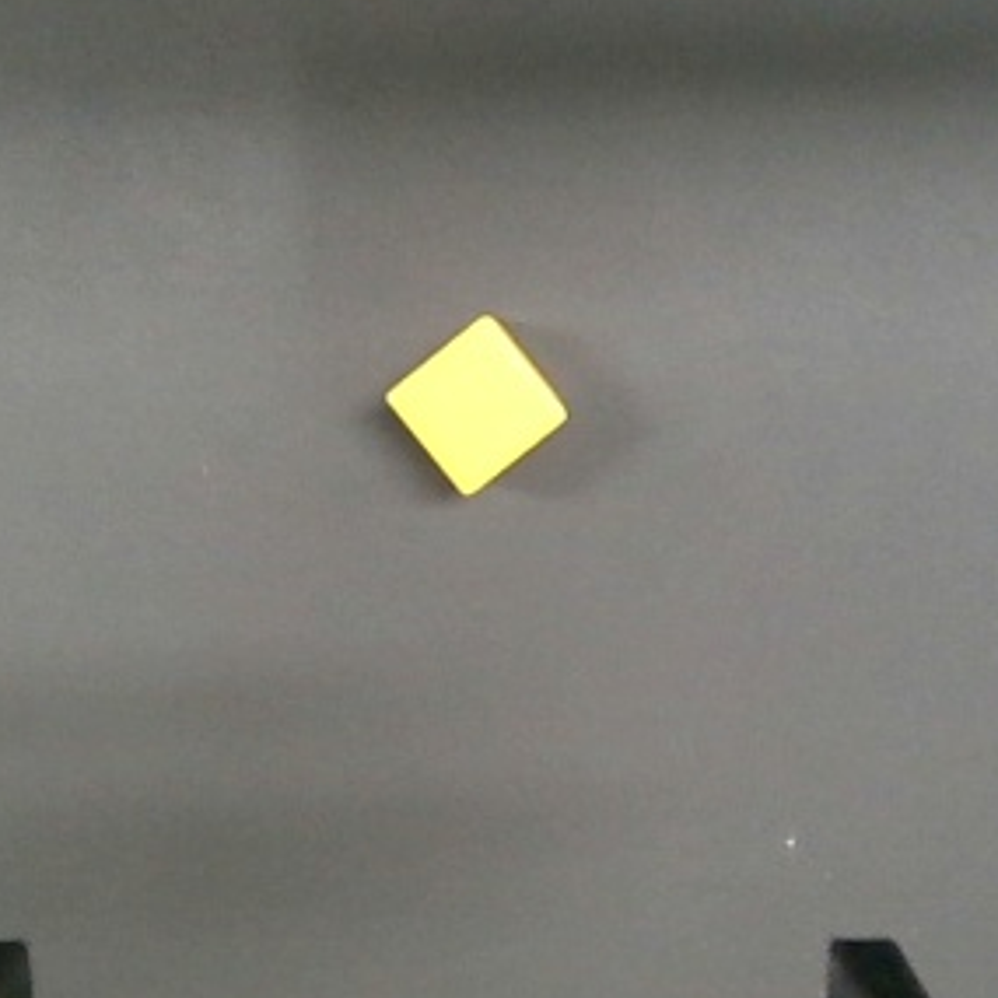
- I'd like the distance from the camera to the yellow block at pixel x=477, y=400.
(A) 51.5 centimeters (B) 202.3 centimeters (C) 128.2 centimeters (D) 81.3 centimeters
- (A) 51.5 centimeters
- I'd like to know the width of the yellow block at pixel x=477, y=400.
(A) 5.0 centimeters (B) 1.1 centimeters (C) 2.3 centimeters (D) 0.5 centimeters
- (A) 5.0 centimeters
